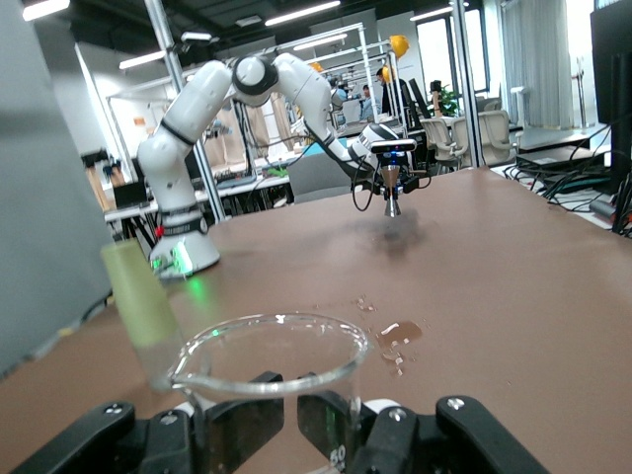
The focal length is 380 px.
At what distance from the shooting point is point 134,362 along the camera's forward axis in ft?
2.244

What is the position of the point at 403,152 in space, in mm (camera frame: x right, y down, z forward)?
(227, -230, 1019)

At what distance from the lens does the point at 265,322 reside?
0.645ft

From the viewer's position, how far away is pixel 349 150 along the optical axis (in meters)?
1.074

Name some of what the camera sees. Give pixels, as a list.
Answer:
- clear glass cup (269, 366)

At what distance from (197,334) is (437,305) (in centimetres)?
44.9

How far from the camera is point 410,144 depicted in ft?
3.336

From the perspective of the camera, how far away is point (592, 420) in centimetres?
37.3

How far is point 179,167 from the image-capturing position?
1021 mm

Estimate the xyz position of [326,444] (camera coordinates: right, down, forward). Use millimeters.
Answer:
(2, 50, 93)

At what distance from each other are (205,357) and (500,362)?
0.430m

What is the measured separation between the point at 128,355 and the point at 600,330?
0.767 meters

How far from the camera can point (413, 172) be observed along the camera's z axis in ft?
3.465

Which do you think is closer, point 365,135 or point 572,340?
point 572,340

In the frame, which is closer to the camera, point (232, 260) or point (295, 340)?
point (295, 340)

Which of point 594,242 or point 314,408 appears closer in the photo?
point 314,408

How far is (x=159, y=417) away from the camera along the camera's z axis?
110mm

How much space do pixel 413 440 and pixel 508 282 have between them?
0.635 m
